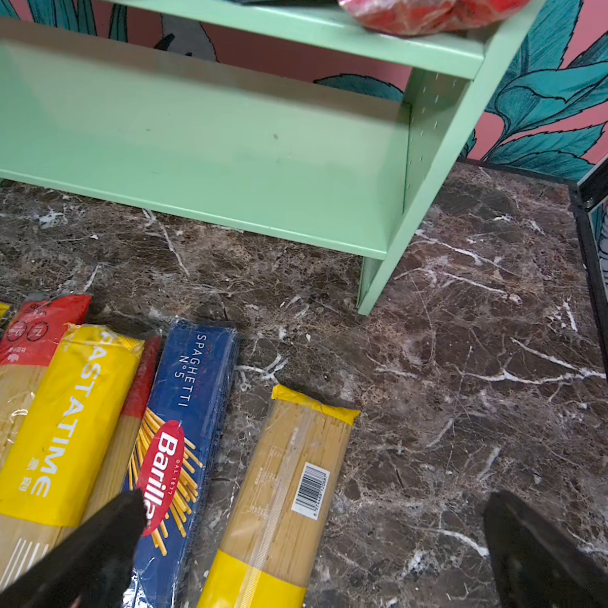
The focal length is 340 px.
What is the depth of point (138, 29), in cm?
49.4
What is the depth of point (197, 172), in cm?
31.4
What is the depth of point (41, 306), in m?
0.343
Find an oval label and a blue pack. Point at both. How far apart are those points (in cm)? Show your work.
Oval label: at (166, 450), depth ~ 29.3 cm
Blue pack: at (183, 416), depth ~ 30.7 cm
Difference across the image ~ 2.5 cm
Depth difference = 30.7 - 29.3 = 1.4 cm
Distance = sqrt(difference across the image**2 + depth difference**2) = sqrt(2.5**2 + 1.4**2) = 2.9 cm
